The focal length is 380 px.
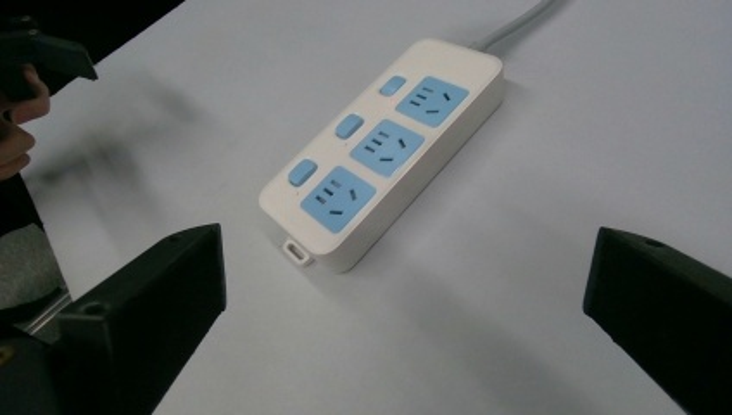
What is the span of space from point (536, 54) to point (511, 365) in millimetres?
211

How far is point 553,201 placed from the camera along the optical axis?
205 millimetres

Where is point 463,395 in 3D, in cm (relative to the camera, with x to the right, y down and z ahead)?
(4.5, 8.6, 17.1)

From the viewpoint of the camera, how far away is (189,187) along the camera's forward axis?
30.1 cm

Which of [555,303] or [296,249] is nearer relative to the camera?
[555,303]

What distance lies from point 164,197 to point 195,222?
1.90 inches

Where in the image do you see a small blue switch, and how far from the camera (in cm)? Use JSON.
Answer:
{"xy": [347, 125], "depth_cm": 23.8}

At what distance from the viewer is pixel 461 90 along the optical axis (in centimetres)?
22.7

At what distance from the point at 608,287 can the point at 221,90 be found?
360mm

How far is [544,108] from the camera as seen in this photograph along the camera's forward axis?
239mm

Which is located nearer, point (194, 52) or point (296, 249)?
point (296, 249)

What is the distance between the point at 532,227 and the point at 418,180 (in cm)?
6.8

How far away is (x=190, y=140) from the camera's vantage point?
1.093 ft

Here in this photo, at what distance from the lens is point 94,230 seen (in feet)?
1.01

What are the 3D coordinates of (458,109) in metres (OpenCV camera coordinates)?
(0.055, -0.058, 0.222)

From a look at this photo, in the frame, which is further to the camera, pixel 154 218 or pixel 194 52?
pixel 194 52

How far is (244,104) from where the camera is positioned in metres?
0.34

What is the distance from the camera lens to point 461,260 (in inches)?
8.05
